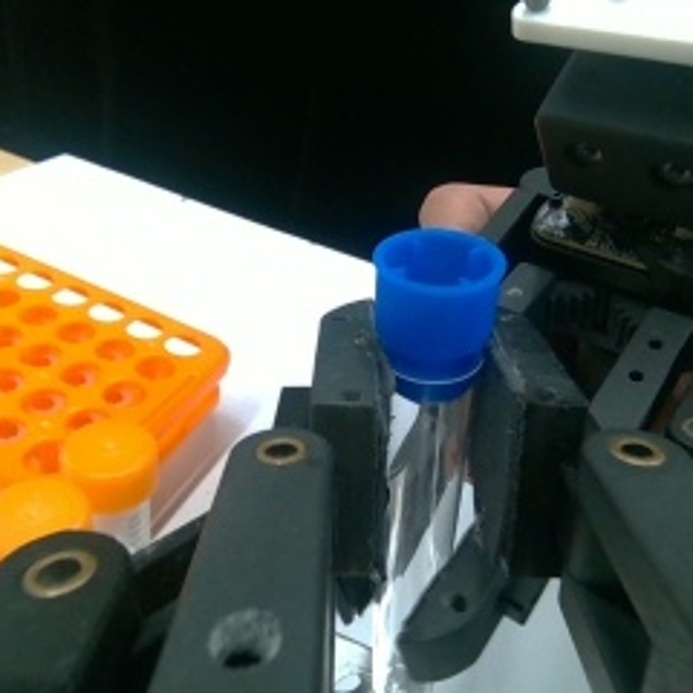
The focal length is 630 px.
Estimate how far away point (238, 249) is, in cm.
49.3
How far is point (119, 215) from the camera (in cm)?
49.9
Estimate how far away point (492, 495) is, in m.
0.09
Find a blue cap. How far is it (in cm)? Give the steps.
Pixel: (443, 267)
Endpoints: (440, 229), (440, 399)
Apparent size = 399 - 229 = 170 px
Real size ≈ 2.5 cm
Distance from the camera = focal length · real size / apparent size = 630 · 2.5 / 170 = 9.3 cm
